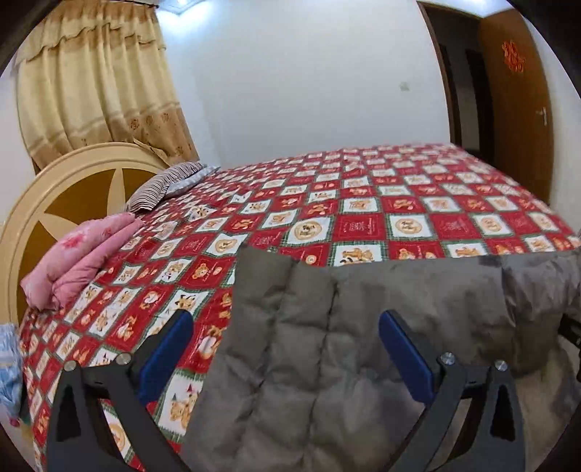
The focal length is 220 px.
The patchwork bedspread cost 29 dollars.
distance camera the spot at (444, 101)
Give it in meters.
1.36 metres
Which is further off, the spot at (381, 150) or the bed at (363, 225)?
the spot at (381, 150)
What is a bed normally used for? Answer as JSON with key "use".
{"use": "sleeping"}
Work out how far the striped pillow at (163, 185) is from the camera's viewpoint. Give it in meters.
1.14 metres
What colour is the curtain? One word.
Beige
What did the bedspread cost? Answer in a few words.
29 dollars
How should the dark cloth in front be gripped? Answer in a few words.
Gently, by an edge or fold
